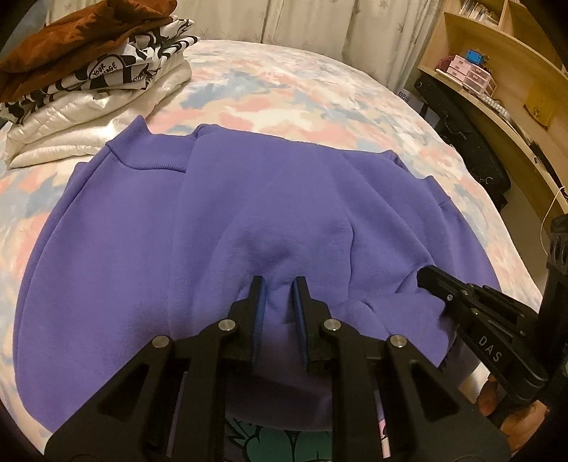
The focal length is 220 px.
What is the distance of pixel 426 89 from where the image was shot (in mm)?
1016

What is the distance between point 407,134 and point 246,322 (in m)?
0.608

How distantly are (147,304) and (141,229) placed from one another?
0.181 feet

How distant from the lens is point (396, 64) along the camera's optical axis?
1.048 m

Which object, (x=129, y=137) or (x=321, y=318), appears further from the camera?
(x=129, y=137)

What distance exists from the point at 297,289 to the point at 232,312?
3.5cm

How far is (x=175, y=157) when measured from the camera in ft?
0.586

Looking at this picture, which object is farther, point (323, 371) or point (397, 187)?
point (397, 187)

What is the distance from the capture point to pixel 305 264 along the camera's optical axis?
0.131 meters

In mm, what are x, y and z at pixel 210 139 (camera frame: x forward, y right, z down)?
(184, -64, -78)

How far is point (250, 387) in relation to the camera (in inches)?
3.37

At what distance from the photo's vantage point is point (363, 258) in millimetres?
146

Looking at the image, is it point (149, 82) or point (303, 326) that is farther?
point (149, 82)

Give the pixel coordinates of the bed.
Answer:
[320,99]

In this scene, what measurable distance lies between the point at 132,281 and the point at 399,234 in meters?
0.200

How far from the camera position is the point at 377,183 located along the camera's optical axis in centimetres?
20.6

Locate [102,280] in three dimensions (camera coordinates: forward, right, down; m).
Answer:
(0.103, -0.115, 0.036)

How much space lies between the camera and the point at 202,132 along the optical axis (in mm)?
200
